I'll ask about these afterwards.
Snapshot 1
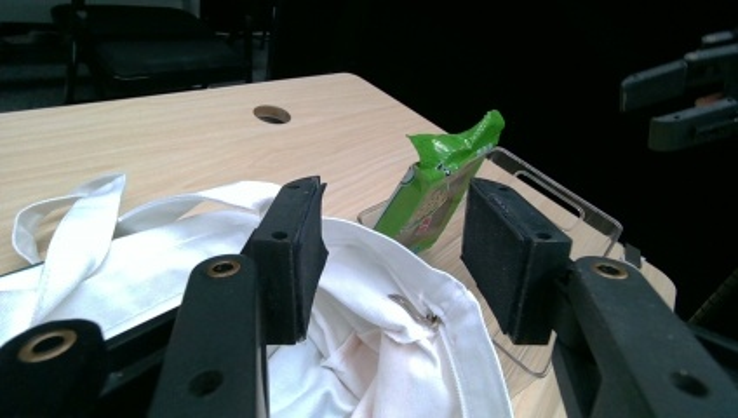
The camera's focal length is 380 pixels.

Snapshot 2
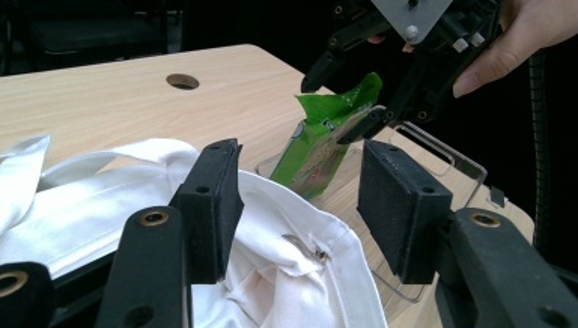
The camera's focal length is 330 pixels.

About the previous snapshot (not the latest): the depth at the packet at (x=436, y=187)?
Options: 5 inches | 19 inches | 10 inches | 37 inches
10 inches
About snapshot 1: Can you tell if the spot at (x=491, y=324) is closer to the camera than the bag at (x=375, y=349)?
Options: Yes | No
No
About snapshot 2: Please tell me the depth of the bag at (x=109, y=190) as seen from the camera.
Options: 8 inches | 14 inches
8 inches
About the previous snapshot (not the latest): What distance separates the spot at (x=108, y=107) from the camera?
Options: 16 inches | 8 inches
16 inches
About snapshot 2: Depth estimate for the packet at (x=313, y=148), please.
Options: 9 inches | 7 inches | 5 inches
9 inches
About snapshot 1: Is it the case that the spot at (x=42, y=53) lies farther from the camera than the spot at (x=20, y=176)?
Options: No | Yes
Yes
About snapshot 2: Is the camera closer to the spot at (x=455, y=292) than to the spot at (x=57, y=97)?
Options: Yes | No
Yes
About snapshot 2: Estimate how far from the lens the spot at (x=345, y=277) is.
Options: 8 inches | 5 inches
8 inches
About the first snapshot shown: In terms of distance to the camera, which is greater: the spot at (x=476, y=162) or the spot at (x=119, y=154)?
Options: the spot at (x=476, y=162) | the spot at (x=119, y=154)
the spot at (x=119, y=154)
